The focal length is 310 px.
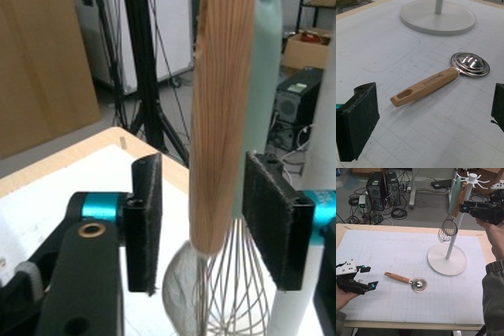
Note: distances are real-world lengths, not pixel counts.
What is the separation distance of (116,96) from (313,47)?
1.673m

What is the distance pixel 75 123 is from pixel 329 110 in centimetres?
217.9

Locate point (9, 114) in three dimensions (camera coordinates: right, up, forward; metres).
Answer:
(-0.958, 0.320, 1.857)

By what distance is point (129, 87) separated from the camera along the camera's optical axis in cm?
225.6

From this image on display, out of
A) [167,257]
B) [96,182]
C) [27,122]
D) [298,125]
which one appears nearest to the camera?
[167,257]

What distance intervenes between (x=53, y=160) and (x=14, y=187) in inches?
4.46

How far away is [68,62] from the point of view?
6.321 ft

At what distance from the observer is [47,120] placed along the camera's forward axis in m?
2.012

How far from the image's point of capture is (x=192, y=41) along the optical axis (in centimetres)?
256.2

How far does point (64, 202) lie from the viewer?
63.4cm

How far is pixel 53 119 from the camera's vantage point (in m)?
2.032

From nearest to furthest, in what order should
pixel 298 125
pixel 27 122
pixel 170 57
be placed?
pixel 298 125 < pixel 27 122 < pixel 170 57

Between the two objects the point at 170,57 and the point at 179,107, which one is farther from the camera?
the point at 170,57

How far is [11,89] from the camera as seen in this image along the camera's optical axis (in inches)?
70.97

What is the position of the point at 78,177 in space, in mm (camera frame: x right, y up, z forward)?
(-202, -21, 695)

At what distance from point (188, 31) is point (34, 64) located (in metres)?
1.267

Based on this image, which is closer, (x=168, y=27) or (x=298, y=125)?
(x=298, y=125)

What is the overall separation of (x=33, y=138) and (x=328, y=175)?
6.961ft

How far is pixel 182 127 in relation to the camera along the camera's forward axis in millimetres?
2115

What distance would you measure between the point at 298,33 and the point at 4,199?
299.6 centimetres

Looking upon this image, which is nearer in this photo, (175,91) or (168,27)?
(168,27)

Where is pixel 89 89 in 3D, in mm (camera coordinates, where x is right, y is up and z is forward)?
(-534, 535, 2097)

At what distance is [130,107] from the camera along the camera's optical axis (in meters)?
2.301
